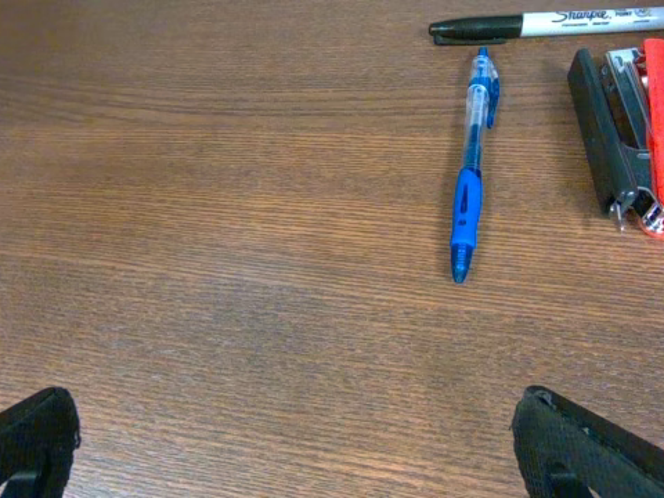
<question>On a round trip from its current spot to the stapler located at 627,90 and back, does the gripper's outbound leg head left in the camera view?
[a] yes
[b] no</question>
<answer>b</answer>
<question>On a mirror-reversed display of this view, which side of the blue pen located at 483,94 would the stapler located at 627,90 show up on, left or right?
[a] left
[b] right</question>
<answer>a</answer>
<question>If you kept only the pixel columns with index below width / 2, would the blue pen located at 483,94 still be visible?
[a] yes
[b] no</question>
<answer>b</answer>
